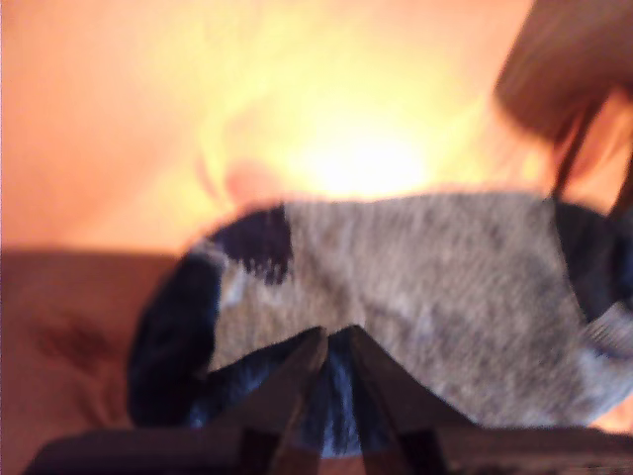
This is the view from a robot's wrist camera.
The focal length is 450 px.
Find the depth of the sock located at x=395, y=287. Around 13.5 centimeters
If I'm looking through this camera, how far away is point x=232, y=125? Around 13.7 centimeters
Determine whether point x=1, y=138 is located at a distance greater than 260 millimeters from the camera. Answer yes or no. No
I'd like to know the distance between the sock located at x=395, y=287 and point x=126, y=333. Around 8.0 centimeters
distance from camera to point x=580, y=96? Around 15.7 centimeters
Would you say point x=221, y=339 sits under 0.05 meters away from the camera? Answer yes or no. No
